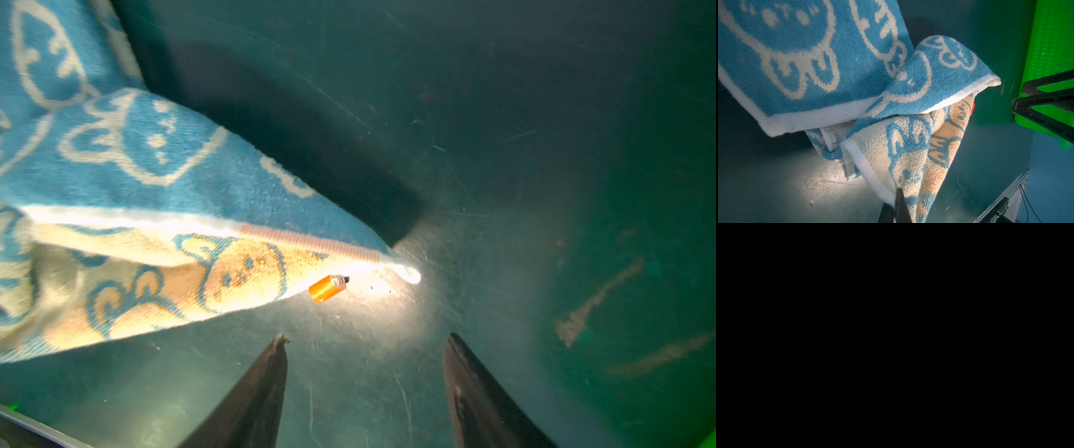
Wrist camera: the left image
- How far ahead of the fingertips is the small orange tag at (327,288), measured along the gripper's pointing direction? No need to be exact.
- approximately 2 inches
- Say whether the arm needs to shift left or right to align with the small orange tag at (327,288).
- left
